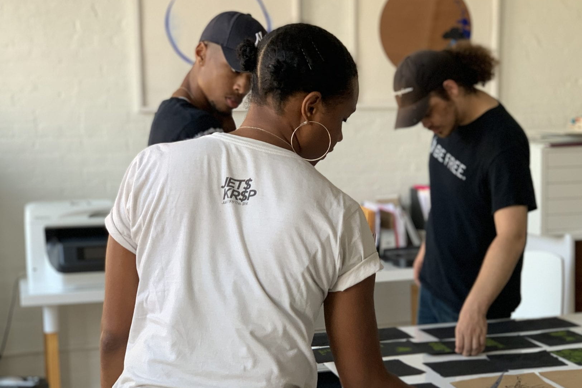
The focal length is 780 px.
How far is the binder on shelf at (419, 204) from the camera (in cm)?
402.0
